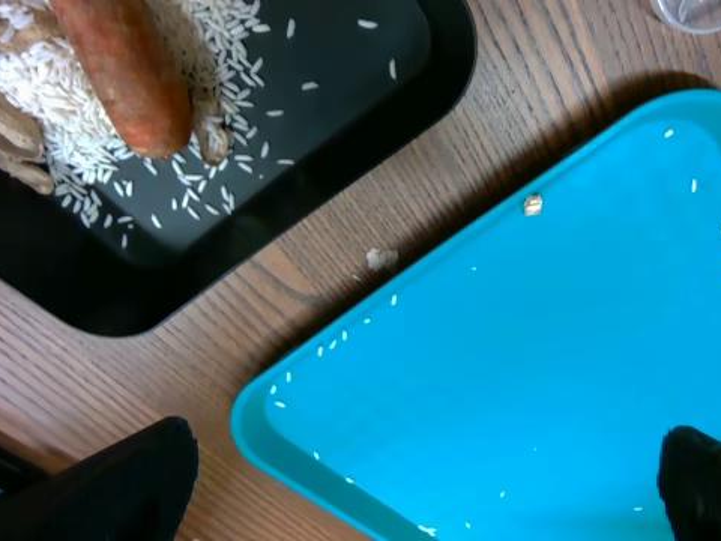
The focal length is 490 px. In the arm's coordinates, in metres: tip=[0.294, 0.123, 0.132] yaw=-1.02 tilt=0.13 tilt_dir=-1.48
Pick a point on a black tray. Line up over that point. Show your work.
Black tray: pixel (108, 287)
Spot straight below the gripper: (390, 191)
Error right in the picture ≈ -0.121 m
Error up in the picture ≈ -0.031 m
Picture right, in the arm's axes = (cos(yaw), sin(yaw)) = (cos(-1.02), sin(-1.02)) = (0.523, -0.852)
Picture up, in the arm's axes = (-sin(yaw), cos(yaw)) = (0.852, 0.523)
Move = error right × picture right + error up × picture up = -0.121 × (0.523, -0.852) + (-0.031) × (0.852, 0.523) = (-0.090, 0.087) m
New position = tip + move = (0.294, 0.123) + (-0.090, 0.087) = (0.204, 0.210) m
Length of the move = √((-0.090)² + 0.087²) = 0.125 m
Already lined up (within 0.02 m)? 0.125 ≥ 0.02, so no
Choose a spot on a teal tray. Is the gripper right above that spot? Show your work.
Teal tray: pixel (463, 420)
Spot straight below the gripper: (390, 191)
Error right in the picture ≈ 0.038 m
Error up in the picture ≈ -0.142 m
Picture right, in the arm's axes = (cos(yaw), sin(yaw)) = (cos(-1.02), sin(-1.02)) = (0.523, -0.852)
Picture up, in the arm's axes = (-sin(yaw), cos(yaw)) = (0.852, 0.523)
Move = error right × picture right + error up × picture up = 0.038 × (0.523, -0.852) + (-0.142) × (0.852, 0.523) = (-0.101, -0.107) m
New position = tip + move = (0.294, 0.123) + (-0.101, -0.107) = (0.193, 0.016) m
Length of the move = √((-0.101)² + (-0.107)²) = 0.147 m
Lined up (within 0.02 m)? 0.147 ≥ 0.02, so no
